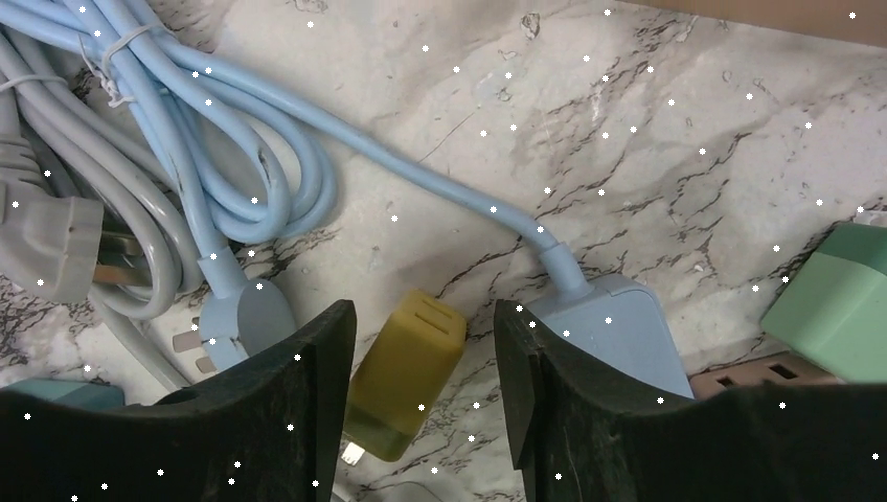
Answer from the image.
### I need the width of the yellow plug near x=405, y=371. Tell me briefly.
2.5 centimeters

